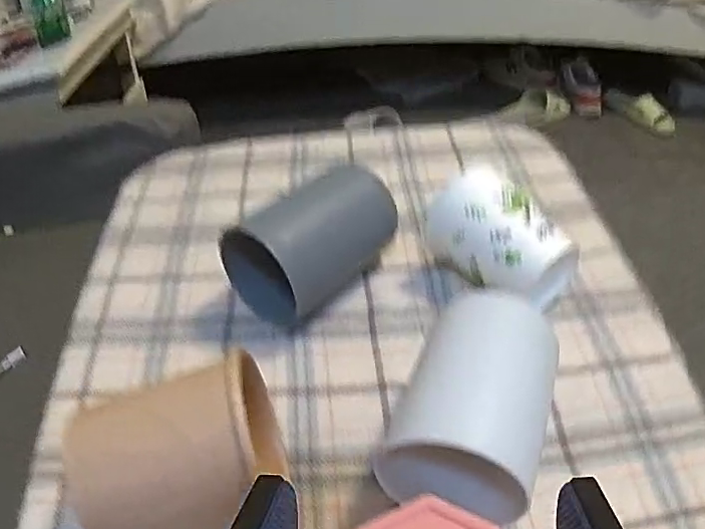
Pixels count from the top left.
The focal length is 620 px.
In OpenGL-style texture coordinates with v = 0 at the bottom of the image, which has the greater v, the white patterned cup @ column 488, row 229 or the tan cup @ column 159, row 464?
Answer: the white patterned cup
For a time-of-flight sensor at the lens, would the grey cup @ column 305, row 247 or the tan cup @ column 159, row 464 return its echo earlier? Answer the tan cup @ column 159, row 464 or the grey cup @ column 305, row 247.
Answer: the tan cup
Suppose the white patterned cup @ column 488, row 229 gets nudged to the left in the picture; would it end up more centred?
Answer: yes
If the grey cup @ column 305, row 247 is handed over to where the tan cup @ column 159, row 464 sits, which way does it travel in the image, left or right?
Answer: left
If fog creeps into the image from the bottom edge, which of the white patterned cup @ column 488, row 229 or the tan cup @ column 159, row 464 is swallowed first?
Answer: the tan cup
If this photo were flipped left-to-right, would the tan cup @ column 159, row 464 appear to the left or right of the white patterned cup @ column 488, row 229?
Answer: right
